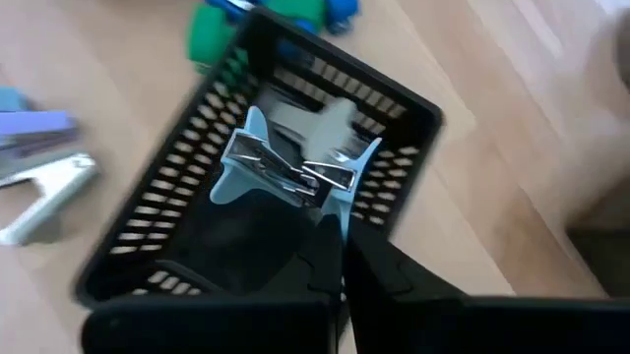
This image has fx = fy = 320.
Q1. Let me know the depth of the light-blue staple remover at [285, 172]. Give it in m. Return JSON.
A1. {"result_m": 0.135}

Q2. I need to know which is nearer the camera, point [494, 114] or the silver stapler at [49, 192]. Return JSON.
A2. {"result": "silver stapler at [49, 192]"}

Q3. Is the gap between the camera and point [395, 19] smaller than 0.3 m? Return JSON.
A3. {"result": true}

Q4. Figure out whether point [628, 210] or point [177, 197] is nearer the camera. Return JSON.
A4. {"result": "point [177, 197]"}

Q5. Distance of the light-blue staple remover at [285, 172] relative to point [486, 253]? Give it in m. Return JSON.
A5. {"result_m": 0.158}

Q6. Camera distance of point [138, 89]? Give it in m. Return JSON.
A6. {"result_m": 0.194}

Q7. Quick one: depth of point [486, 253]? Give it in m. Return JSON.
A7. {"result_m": 0.212}

